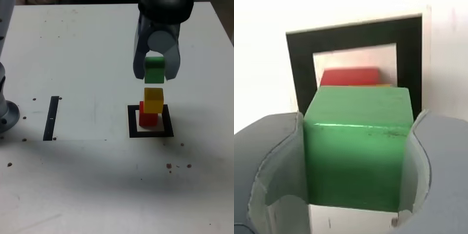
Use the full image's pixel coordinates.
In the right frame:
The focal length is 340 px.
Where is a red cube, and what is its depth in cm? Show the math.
Position in the image: (349, 75)
Edge pixels: (322, 76), (379, 76)
Span in pixels = 379 - 322 = 57 px
Actual span ≈ 4.1 cm
Depth = focal length * actual span / span in pixels = 340 * 4.1 / 57 = 24.5 cm
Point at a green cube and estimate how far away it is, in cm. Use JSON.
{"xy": [356, 145], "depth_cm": 12.0}
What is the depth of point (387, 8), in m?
0.23
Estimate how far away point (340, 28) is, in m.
0.24
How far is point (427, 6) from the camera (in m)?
0.23
